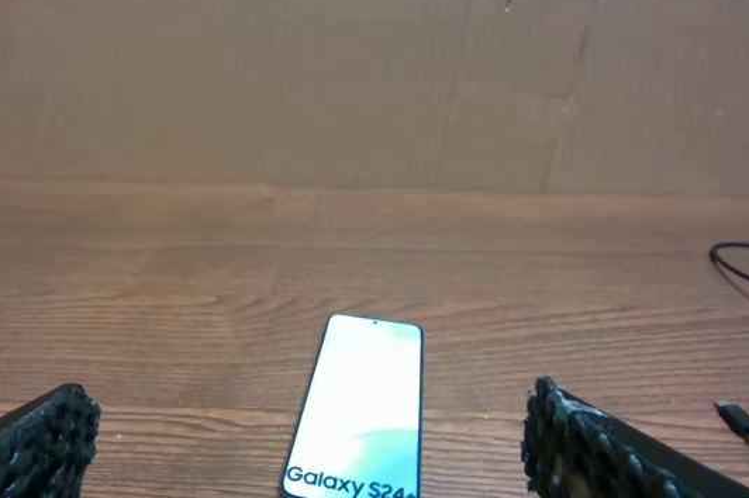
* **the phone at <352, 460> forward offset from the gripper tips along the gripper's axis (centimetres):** 10.8
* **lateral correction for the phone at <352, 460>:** right
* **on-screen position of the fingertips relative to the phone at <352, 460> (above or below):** above
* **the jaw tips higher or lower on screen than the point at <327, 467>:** higher
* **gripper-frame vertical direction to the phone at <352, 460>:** down
